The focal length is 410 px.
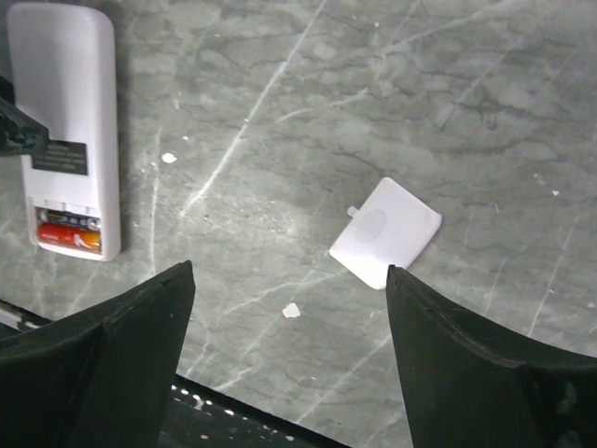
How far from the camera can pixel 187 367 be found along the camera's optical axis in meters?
0.255

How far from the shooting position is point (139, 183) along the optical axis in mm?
228

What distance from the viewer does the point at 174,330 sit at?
12.8 centimetres

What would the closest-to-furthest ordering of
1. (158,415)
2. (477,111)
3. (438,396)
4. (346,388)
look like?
1. (438,396)
2. (158,415)
3. (477,111)
4. (346,388)

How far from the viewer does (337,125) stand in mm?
192

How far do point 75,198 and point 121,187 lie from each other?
0.080ft

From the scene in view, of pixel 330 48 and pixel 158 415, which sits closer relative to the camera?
pixel 158 415

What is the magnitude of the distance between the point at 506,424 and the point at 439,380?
0.029 metres

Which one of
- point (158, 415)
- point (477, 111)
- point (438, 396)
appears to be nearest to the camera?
point (438, 396)

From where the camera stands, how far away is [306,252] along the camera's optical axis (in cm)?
21.3

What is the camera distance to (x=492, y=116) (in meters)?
0.174

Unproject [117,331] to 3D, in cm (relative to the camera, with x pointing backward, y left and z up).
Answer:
(-8.9, 4.0, -2.4)

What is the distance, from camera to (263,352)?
23.7 cm

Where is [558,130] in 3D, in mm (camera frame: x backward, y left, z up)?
(-169, -111, 40)

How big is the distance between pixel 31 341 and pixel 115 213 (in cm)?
16.2

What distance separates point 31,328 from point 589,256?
13.17 inches

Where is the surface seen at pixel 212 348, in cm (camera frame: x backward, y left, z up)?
(-24.6, 5.2, -7.5)

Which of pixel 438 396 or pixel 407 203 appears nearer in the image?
pixel 438 396

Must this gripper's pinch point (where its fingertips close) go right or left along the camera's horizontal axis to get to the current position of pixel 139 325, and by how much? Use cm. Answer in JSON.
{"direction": "left", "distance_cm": 3.6}

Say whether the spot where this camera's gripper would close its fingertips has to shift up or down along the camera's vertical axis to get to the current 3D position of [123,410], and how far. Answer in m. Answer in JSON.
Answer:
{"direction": "down", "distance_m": 0.025}

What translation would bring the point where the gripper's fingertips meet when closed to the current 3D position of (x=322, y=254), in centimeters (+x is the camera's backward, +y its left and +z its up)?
(-6.2, -1.6, 0.2)

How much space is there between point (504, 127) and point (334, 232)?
91 mm

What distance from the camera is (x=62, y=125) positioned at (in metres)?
0.210

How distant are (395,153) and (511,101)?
5.3 centimetres

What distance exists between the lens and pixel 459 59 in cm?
17.2

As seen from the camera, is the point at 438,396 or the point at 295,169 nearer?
the point at 438,396

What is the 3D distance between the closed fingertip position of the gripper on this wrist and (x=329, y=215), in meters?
0.063
